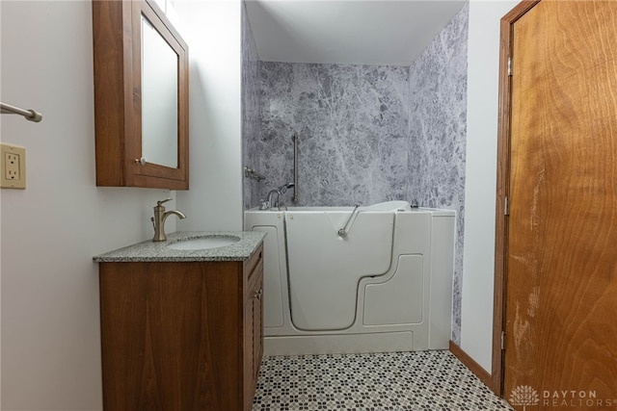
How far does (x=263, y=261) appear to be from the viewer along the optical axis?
78.9 inches

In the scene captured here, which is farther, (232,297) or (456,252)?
(456,252)

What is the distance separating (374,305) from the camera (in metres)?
2.11

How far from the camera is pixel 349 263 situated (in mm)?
2090

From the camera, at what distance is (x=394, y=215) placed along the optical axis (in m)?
2.11

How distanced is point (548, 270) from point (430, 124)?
1.54m

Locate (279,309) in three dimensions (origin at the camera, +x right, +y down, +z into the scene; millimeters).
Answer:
(-201, 713, 2066)

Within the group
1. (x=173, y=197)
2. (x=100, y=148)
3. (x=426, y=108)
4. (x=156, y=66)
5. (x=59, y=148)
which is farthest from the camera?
(x=426, y=108)

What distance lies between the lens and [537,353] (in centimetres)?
142

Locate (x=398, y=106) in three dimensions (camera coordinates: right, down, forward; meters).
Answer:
(0.91, -1.01, 3.06)

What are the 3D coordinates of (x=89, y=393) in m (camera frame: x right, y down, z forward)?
(-0.83, 0.71, 1.14)

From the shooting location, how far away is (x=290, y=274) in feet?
6.79

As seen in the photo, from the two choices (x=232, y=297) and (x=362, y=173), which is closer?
(x=232, y=297)

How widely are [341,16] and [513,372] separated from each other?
244 centimetres

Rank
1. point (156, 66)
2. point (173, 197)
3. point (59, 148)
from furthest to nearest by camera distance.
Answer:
point (173, 197) > point (156, 66) > point (59, 148)

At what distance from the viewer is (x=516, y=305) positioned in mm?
1543

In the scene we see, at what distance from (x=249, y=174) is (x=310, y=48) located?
4.34 feet

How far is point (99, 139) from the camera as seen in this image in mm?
1177

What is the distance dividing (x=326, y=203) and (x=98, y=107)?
2.17 meters

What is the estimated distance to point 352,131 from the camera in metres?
3.04

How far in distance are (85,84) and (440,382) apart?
229cm

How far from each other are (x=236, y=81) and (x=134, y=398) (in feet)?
5.74

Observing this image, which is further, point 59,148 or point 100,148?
point 100,148
